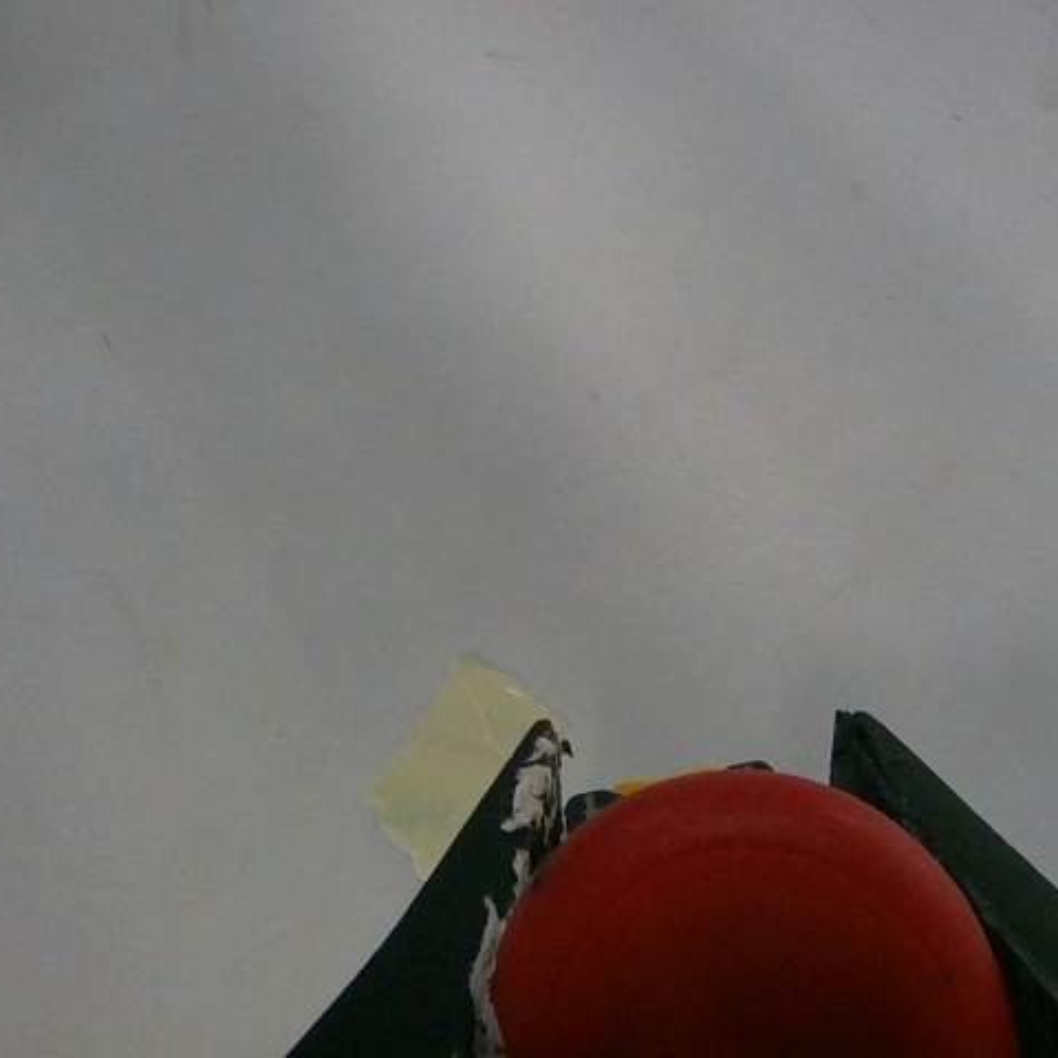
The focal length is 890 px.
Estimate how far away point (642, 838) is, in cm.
6.8
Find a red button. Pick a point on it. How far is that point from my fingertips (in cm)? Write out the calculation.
Where the fingertips would meet: pixel (702, 755), depth: about 10.0 cm
Red button: pixel (732, 913), depth: about 6.4 cm
Forward = object depth - fingertip depth = 6.4 - 10.0 = -3.6 cm
Right of the fingertips: about -0.1 cm
Down from the fingertips: about 0.3 cm
Straight-line distance = sqrt(forward^2 + right^2 + down^2) = sqrt((-3.6)^2 + (-0.1)^2 + 0.3^2) = 3.6 cm
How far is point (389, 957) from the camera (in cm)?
6.6
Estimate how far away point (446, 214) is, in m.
0.168
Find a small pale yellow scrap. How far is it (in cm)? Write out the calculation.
Location: (479, 717)
Opposite edges: (386, 832), (519, 681)
Size in pixels = sqrt((519 - 386)^2 + (832 - 681)^2) = 201 px
True size: about 2.9 cm
Depth = focal length * true size / size in pixels = 890 * 2.9 / 201 = 12.8 cm
